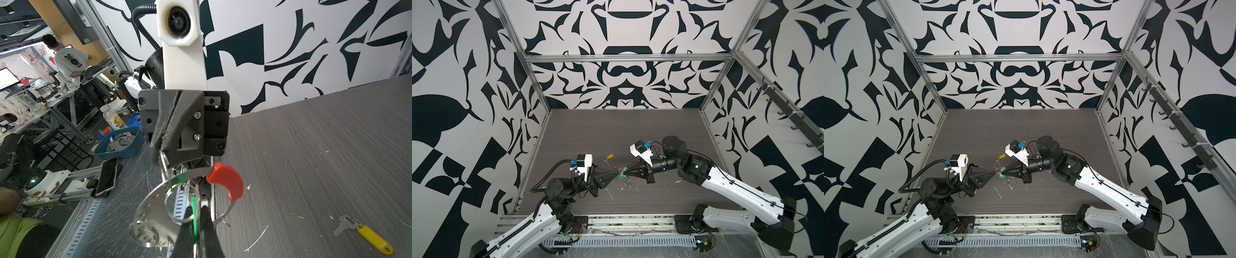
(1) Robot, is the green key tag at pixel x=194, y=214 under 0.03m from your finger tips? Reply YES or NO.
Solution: YES
